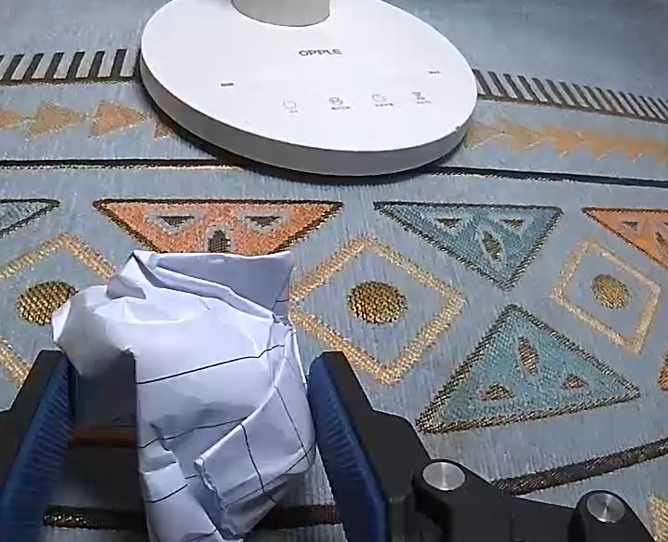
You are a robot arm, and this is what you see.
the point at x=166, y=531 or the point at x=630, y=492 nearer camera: the point at x=166, y=531
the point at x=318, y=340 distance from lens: 16.8 cm
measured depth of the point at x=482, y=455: 15.4 cm
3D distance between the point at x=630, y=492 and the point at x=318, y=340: 11.4 cm
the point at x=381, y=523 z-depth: 7.6 cm
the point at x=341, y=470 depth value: 9.6 cm
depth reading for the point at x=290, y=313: 17.3 cm
